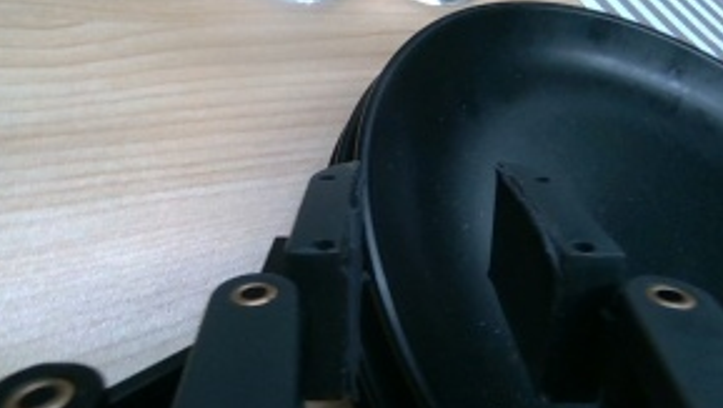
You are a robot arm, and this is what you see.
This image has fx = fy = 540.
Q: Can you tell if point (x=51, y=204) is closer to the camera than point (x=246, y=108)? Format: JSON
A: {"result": true}
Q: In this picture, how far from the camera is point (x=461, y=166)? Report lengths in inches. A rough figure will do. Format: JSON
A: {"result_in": 7}
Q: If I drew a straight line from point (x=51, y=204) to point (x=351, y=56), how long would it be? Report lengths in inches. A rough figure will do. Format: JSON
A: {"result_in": 5}
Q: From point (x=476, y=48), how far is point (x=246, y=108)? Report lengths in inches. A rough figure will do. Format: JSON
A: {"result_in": 3}
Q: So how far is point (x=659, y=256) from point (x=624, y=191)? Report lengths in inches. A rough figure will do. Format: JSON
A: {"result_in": 1}
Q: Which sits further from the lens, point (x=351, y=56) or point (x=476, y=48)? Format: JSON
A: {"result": "point (x=351, y=56)"}
